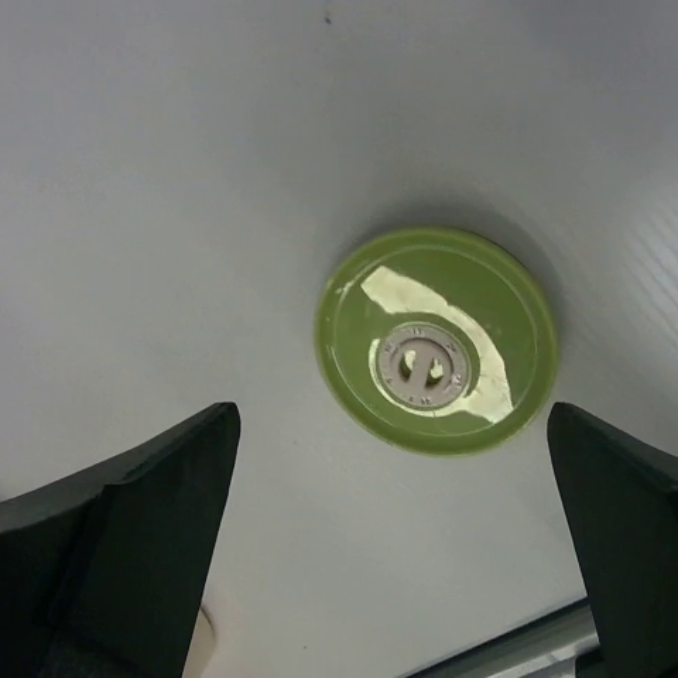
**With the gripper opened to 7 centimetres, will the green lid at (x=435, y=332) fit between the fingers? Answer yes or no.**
no

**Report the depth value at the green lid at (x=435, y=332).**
Roughly 259 millimetres from the viewpoint.

